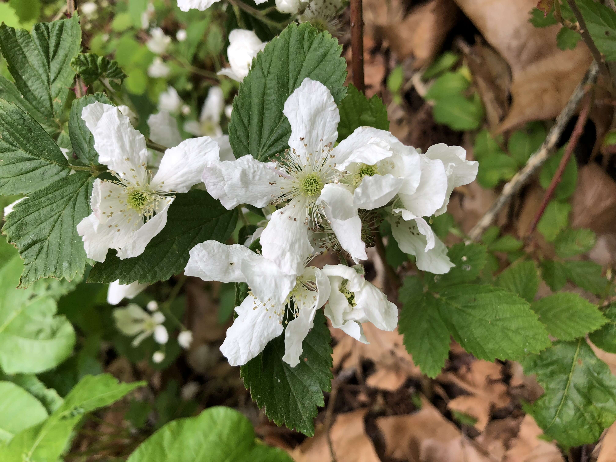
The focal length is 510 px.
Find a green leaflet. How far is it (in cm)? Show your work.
Location: (171, 241)
Edge pixels: (88, 281), (224, 207)
Span in the image = sqrt((224 - 88)^2 + (281 - 207)^2) = 155 px
Physical span ≈ 3.2 cm
Depth = focal length * physical span / span in the image = 510 * 3.2 / 155 = 10.5 cm
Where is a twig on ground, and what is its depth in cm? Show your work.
Location: (536, 155)
Edge pixels: (473, 240), (597, 66)
Span in the image = sqrt((597 - 473)^2 + (240 - 66)^2) = 214 px
Physical span ≈ 6.8 cm
Depth = focal length * physical span / span in the image = 510 * 6.8 / 214 = 16.2 cm
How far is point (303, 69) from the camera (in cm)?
9.9
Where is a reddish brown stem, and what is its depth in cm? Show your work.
Location: (564, 160)
Edge pixels: (527, 235), (591, 90)
Span in the image = sqrt((591 - 527)^2 + (235 - 90)^2) = 158 px
Physical span ≈ 4.5 cm
Depth = focal length * physical span / span in the image = 510 * 4.5 / 158 = 14.5 cm
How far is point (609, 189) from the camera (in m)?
0.16
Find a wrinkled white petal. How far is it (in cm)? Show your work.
Location: (312, 118)
Edge pixels: (308, 162), (312, 80)
Span in the image = sqrt((312 - 308)^2 + (162 - 80)^2) = 82 px
Physical span ≈ 1.6 cm
Depth = focal length * physical span / span in the image = 510 * 1.6 / 82 = 10.0 cm
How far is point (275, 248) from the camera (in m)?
0.09
